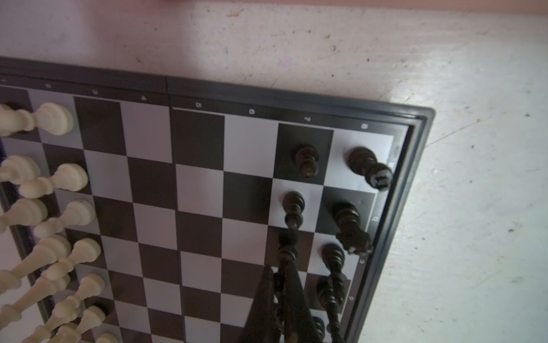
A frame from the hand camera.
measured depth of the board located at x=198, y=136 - 10.1 cm.
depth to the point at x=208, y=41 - 10.6 cm.
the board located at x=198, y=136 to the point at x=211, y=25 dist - 5.7 cm.
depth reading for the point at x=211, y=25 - 10.4 cm.
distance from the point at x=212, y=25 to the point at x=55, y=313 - 22.1 cm.
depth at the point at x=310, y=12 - 9.7 cm.
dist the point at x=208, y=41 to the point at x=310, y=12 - 5.6 cm.
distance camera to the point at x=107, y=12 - 10.7 cm.
